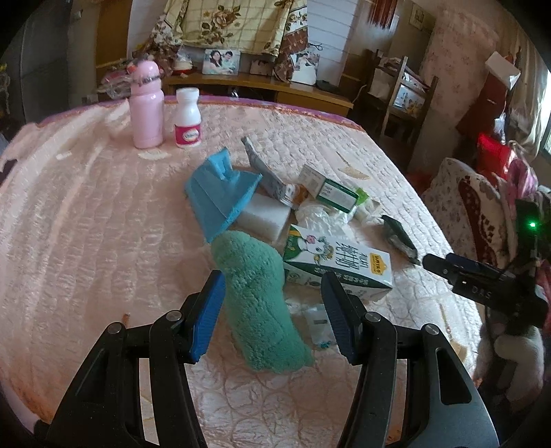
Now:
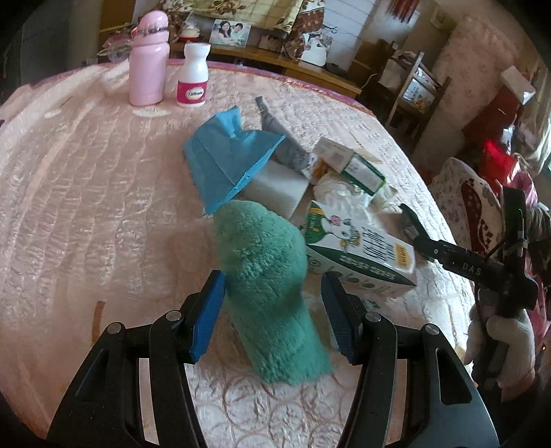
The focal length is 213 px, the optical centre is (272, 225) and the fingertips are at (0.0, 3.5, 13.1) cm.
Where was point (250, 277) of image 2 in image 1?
[238, 288]
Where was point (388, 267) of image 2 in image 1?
[360, 274]
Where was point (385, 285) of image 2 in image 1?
[361, 290]
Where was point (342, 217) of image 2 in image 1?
[317, 236]
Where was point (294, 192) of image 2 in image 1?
[276, 219]
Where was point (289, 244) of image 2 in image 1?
[266, 262]
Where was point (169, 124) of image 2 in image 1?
[171, 167]
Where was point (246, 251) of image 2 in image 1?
[234, 269]
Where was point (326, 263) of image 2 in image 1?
[304, 275]
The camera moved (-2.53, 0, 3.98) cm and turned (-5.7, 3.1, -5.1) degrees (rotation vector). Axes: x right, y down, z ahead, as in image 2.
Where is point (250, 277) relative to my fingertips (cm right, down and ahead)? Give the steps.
Match in image 1: (238, 288)
Lens distortion: too large to triangulate
Depth ~ 11.7 cm
Right of the camera = (x - centre x) * depth / focal length = (250 - 272) * 11.7 / 213 = -1.2 cm
Down from the camera = (y - centre y) * depth / focal length = (277 - 225) * 11.7 / 213 = 2.9 cm
Offset = (right, down, depth) - fingertips = (-1.2, 2.9, 11.7) - (0.0, 3.5, 13.1) = (-1.2, -0.6, -1.4) cm
Between the fingers? yes
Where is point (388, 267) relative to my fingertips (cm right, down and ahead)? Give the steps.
Match in image 1: (360, 274)
Lens distortion: too large to triangulate
Depth ~ 15.3 cm
Right of the camera ~ 9.4 cm
Down from the camera ~ 3.4 cm
Offset = (right, down, depth) - fingertips = (9.4, 3.4, 15.3) - (0.0, 3.5, 13.1) = (9.4, -0.1, 2.2) cm
Between the fingers? no
